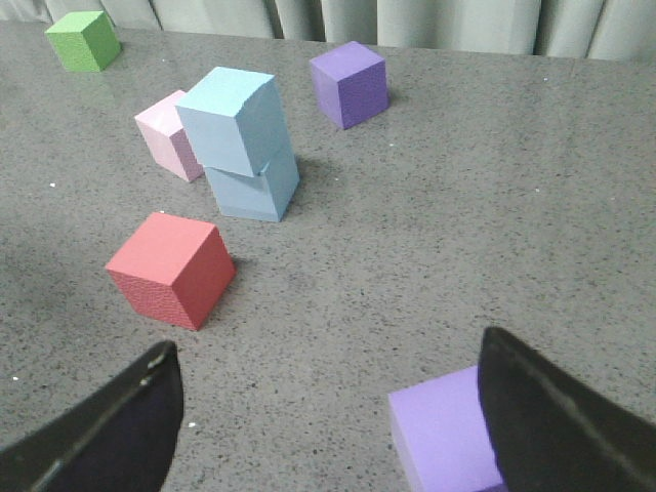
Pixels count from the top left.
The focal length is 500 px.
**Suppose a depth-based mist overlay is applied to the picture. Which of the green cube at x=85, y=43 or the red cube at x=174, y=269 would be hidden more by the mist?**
the green cube

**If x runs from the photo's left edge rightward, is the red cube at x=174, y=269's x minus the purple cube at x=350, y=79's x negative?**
yes

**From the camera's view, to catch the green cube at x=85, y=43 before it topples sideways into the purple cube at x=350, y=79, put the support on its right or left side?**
right

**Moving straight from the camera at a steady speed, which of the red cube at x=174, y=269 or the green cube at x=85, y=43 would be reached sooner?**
the red cube

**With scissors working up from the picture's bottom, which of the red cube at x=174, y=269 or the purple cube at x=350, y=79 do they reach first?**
the red cube

